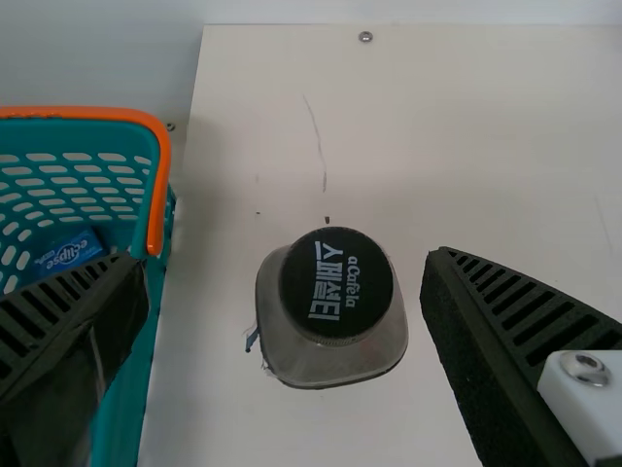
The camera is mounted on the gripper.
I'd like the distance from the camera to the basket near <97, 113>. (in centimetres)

approx. 30.1 cm

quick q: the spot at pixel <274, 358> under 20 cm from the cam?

yes

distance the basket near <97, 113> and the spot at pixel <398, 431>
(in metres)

approx. 0.330 m

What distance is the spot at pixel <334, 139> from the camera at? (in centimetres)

approx. 34.5 cm

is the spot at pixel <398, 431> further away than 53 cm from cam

no

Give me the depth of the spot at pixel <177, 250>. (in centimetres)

approx. 30.7 cm

